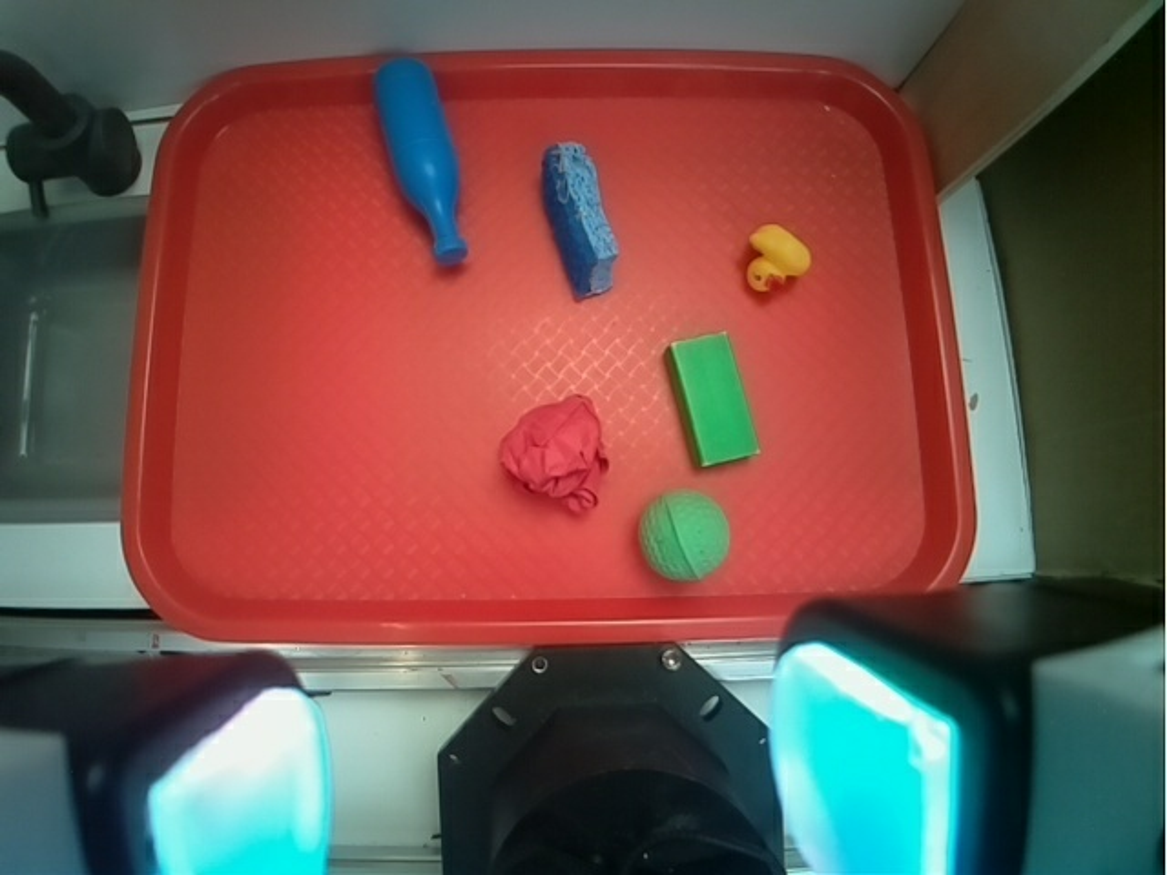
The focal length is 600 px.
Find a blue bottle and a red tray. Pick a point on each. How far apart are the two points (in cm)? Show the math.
Blue bottle: pixel (418, 152), depth ≈ 28.7 cm
Red tray: pixel (347, 531), depth ≈ 29.0 cm
Offset in the image plane ≈ 18.7 cm
Depth offset = 29.0 - 28.7 = 0.3 cm
Total distance = √(offset in the image plane² + depth offset²) = √(18.7² + 0.3²) = 18.7 cm
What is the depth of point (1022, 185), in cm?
29.8
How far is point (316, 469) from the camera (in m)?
0.293
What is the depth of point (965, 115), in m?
0.280
